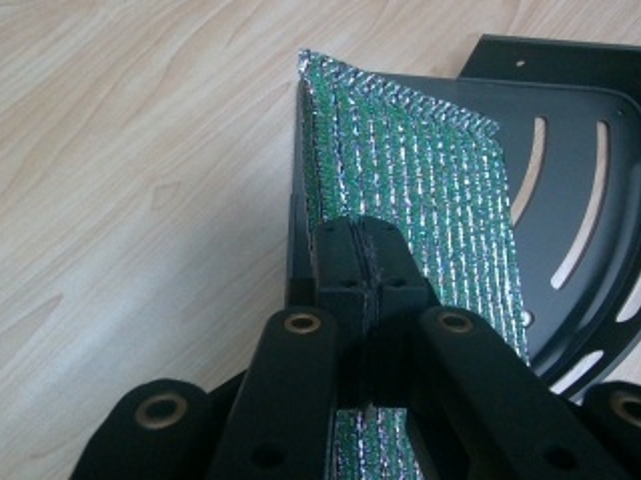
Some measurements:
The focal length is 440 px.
From where the camera sits, does the spot at (199,273) lie nearer than the pouch at (419,201)?
A. Yes B. No
B
what depth is the tray at (631,181) at
A. 26.4 cm B. 40.3 cm C. 61.5 cm D. 17.3 cm
A
From the camera's point of view, how much farther is the spot at (603,41) than the spot at (81,359)?
A. 8.5 cm B. 4.6 cm
A
what is distance of the spot at (35,197) to the camera
A. 12.2 cm B. 23.2 cm C. 44.1 cm
B
Based on this photo, what's the distance between the pouch at (419,201) and the tray at (631,181)?
A. 19.0 cm B. 38.5 cm
A
What's the depth of the spot at (459,379) in this frame?
A. 6.1 cm B. 13.0 cm C. 2.9 cm
A
Quick one: depth of the spot at (213,383)?
A. 46.1 cm B. 21.3 cm
B
Report the point-to-point distance between the spot at (221,295) and the spot at (603,41).
A. 14.8 cm B. 30.2 cm
B
